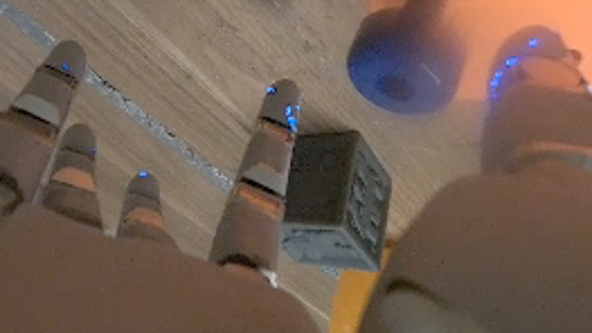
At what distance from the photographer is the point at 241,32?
231 millimetres

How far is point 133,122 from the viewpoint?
1.096 feet

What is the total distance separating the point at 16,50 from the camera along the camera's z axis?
0.950ft

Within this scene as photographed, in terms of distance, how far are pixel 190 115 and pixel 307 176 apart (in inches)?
3.30

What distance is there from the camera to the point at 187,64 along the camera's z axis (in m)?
0.26

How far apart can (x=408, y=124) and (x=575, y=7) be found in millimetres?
100

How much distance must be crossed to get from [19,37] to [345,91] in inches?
7.68

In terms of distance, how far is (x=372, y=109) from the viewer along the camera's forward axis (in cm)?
26.0

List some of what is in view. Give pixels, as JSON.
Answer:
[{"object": "blue peg", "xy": [397, 59]}]

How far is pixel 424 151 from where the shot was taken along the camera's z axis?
284 millimetres

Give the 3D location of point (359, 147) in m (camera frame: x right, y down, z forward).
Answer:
(0.031, -0.010, 0.280)

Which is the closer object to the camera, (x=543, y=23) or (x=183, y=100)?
(x=543, y=23)

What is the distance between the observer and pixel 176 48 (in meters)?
0.25

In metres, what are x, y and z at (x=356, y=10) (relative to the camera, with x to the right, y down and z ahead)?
(0.023, -0.059, 0.206)

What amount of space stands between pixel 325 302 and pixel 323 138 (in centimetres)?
33.5

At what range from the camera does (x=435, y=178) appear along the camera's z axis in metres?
0.30
